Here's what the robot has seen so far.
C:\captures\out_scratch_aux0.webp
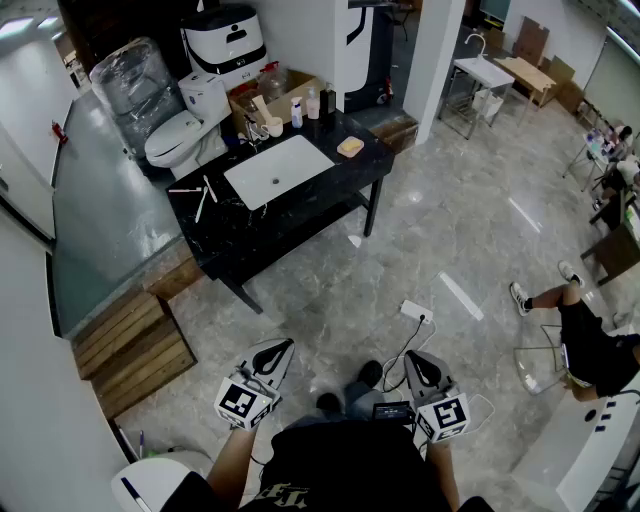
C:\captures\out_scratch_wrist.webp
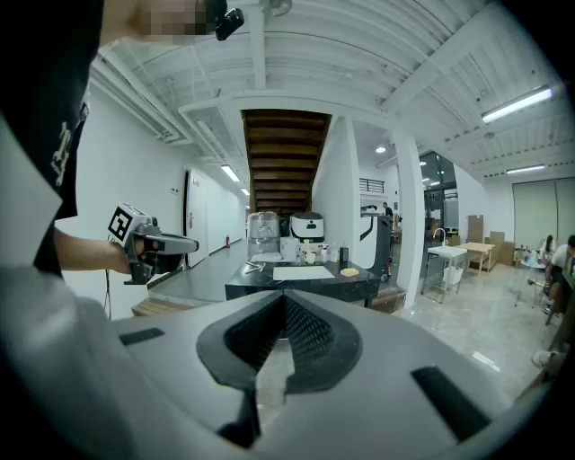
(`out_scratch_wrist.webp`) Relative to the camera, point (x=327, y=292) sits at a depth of 0.76 m.
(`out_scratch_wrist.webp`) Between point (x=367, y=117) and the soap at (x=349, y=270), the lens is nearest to the soap at (x=349, y=270).
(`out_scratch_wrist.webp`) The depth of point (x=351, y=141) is 1.48 m.
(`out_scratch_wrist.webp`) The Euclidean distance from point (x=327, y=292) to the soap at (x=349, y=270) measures 0.27 m.
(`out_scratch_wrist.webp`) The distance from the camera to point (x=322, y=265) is 1.14 m.
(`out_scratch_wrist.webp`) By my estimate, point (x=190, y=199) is 2.37 m from the camera.
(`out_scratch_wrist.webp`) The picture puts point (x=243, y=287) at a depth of 0.74 m.
